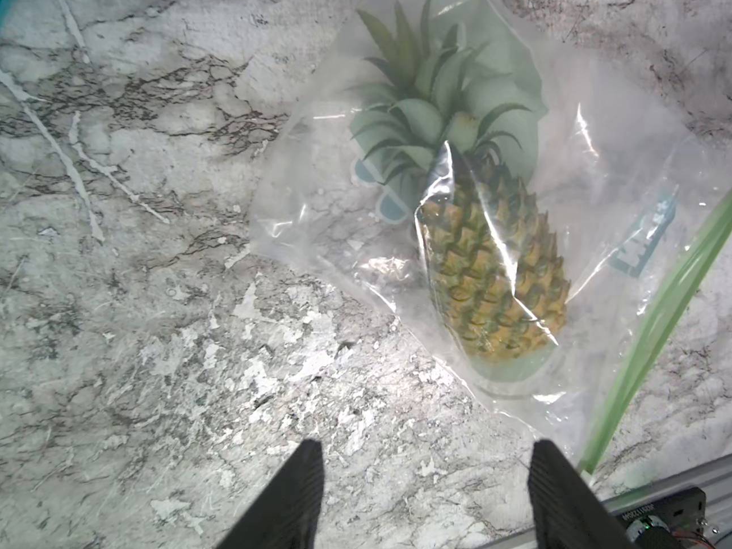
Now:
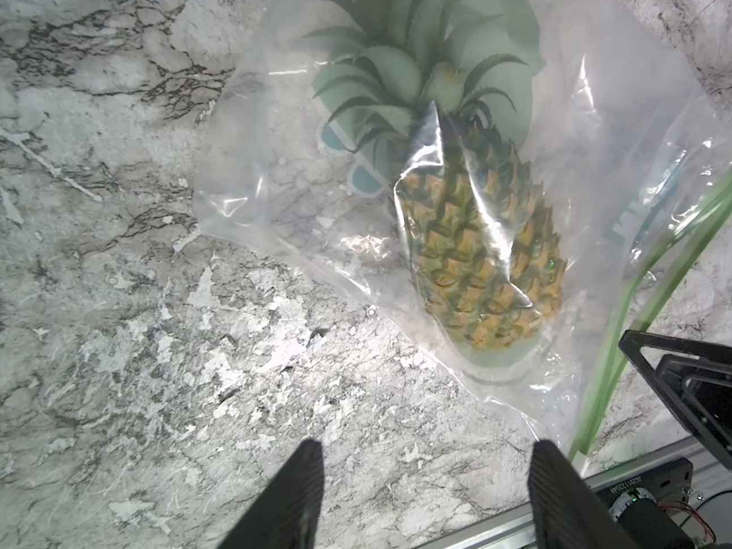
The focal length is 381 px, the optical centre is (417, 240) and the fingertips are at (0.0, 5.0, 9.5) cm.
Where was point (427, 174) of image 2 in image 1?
[446, 203]
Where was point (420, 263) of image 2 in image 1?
[439, 280]
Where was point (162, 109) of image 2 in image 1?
[224, 147]
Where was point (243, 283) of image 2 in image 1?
[282, 297]
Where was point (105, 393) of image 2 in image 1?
[157, 394]
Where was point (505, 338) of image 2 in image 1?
[514, 349]
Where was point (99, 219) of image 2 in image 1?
[166, 239]
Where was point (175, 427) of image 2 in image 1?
[214, 429]
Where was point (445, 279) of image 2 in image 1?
[461, 294]
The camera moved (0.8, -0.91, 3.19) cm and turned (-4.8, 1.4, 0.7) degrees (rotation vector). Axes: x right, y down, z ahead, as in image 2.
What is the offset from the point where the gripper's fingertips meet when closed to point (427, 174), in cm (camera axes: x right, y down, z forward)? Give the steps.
Same point in image 1: (446, 203)
Lens distortion: small
With the camera's turn undone = (446, 203) rotated by (4.8, -1.4, -0.7) degrees = (436, 170)
Disparity in x = 436 - 427 = 9 px, too small to triangulate
Depth by eye: about 20.8 cm
Right of the camera: about 0.6 cm
Down from the camera: about -3.4 cm
From the fingertips = (right, down, depth) - fingertips = (0.6, -3.4, 20.8) - (0.0, 5.0, 9.5) = (0.6, -8.4, 11.3) cm
Would closing now pinch that exact spot? no
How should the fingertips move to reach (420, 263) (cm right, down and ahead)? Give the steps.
Same point in image 1: (439, 280)
Lens distortion: small, but non-square pixels can throw off triangulation
Depth by eye: about 21.9 cm
Right of the camera = (x - centre x) * depth / focal length = (420 - 417) * 21.9 / 381 = 0.2 cm
Down from the camera = (y - centre y) * depth / focal length = (263 - 240) * 21.9 / 381 = 1.3 cm
From the fingertips = (right, down, depth) - fingertips = (0.2, 1.3, 21.9) - (0.0, 5.0, 9.5) = (0.2, -3.7, 12.4) cm
Would closing now pinch that exact spot? no
